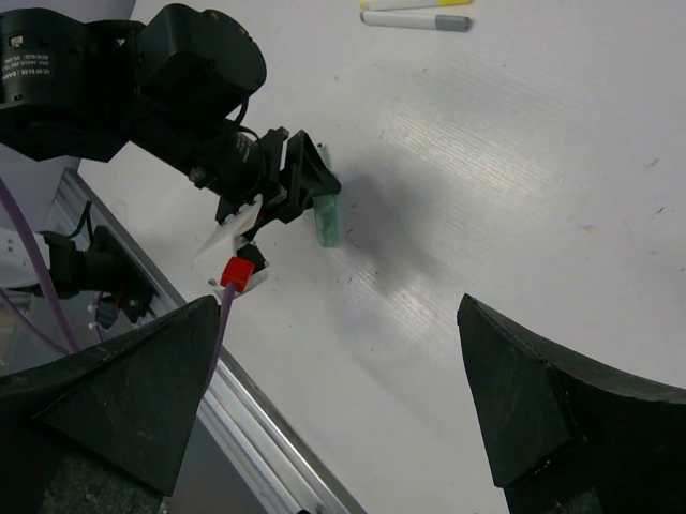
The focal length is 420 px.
**Question:** In this picture, the red plug at (238, 272) is left of the gripper or right?
a) right b) left
**Answer:** b

**Question:** Along the approach direction, how far must the gripper still advance to reach the metal rail at (268, 450)?
a) 8.7 cm b) 5.7 cm
**Answer:** b

**Question:** Forward distance along the approach axis, fingertips to the red plug at (238, 272)?
a) 10.5 cm b) 14.9 cm
**Answer:** a

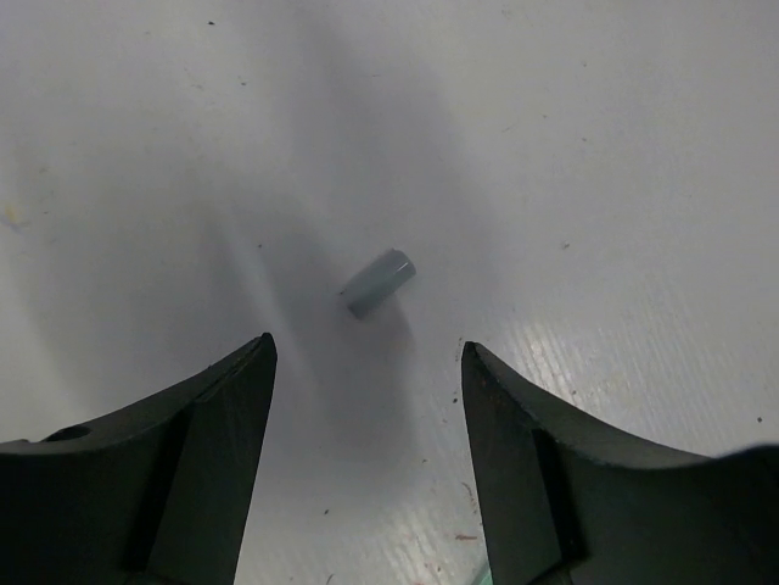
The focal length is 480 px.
**Question:** Along the approach direction, how far must the gripper still advance to reach the grey pen cap at (377, 283)?
a) 17.8 cm b) 4.5 cm c) 9.0 cm d) 35.3 cm
**Answer:** b

